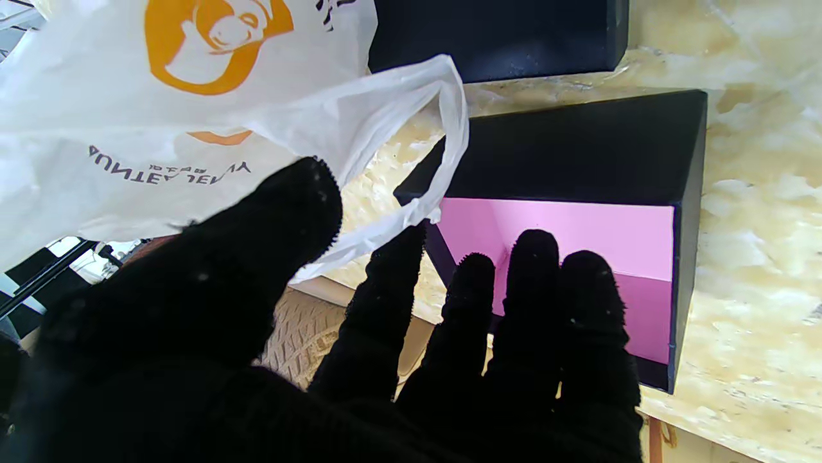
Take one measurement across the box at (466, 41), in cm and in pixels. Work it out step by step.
True size ≈ 12.2 cm
Endpoints: (372, 41), (627, 41)
Apparent size = 627 − 372 = 255 px
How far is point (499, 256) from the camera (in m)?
0.290
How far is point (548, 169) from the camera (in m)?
0.150
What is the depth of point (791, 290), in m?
0.185
